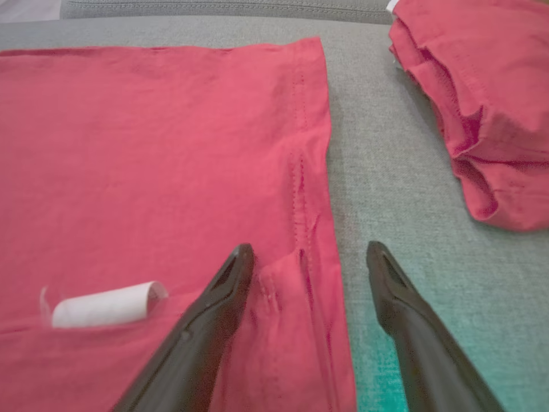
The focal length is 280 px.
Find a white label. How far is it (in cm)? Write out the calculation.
Pixel: (104, 302)
Endpoints: (104, 292), (106, 326)
Size in the image = √((106 - 104)² + (326 - 292)²) = 34 px
True size ≈ 1.0 cm
Distance from the camera = focal length × true size / size in the image = 280 × 1.0 / 34 = 8.2 cm
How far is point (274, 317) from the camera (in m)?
0.088
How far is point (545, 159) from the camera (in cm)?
11.8
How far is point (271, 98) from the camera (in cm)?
14.4
